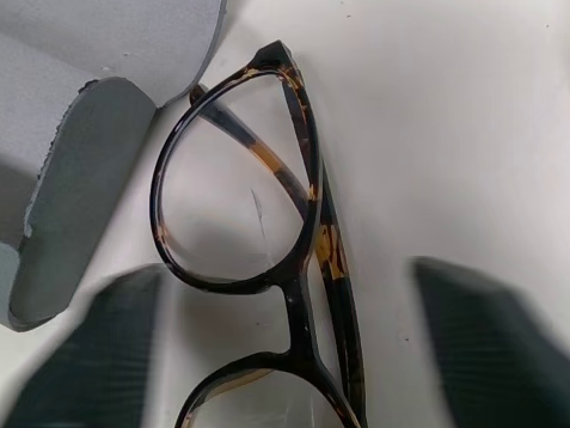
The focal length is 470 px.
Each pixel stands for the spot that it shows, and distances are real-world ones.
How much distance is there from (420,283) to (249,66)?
7.8 centimetres

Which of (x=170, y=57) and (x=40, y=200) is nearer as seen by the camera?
(x=40, y=200)

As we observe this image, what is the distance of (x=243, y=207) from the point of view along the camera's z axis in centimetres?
12.8

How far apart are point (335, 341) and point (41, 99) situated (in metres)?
0.108

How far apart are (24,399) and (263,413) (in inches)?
2.51

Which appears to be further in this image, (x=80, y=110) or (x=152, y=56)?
(x=152, y=56)

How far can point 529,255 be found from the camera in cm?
12.7

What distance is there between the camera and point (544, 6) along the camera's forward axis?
150mm

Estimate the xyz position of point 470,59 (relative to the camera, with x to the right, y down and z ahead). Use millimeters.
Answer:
(53, -45, 144)

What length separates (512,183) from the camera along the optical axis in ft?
0.436

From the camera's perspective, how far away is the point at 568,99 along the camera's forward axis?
0.464 ft

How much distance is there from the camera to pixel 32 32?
0.462ft

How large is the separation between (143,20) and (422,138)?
3.53 inches

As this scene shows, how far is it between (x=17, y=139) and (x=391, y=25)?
0.378 feet

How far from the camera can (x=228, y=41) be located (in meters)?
0.142

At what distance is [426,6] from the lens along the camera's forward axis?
14.8cm

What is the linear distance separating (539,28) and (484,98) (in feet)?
0.097

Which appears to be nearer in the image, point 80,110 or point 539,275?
point 80,110

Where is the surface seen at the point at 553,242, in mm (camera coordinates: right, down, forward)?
(70, 7, 128)

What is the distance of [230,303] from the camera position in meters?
0.120

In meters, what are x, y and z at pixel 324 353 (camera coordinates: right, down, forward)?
(0.010, 0.035, 0.117)
